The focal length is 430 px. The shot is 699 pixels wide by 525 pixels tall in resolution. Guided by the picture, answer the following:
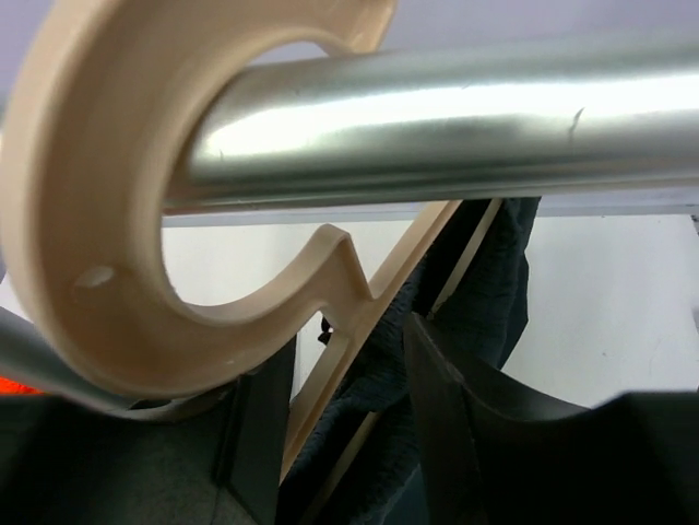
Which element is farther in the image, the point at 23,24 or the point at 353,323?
the point at 23,24

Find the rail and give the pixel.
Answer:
(437, 120)

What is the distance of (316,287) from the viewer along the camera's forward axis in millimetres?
116

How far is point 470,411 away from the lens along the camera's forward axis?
66 mm

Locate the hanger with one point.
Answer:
(109, 219)

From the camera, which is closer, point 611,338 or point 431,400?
point 431,400

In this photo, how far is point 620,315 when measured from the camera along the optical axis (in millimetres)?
556

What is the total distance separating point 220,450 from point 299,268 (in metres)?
0.059

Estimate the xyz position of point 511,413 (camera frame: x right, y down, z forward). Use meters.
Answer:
(0.024, 0.022, 0.064)

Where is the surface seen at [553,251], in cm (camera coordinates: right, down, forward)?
(28.7, -2.3, 61.4)

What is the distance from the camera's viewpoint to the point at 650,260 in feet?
1.929

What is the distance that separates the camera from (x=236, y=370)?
90mm

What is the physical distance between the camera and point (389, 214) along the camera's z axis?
683 millimetres

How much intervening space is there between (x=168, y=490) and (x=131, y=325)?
3.3 cm

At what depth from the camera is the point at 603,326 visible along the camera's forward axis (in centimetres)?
55.2

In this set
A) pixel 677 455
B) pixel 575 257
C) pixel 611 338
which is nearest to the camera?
pixel 677 455

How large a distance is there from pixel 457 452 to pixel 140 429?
0.160 feet

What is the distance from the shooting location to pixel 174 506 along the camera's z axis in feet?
0.180

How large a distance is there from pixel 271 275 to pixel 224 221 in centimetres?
14.5
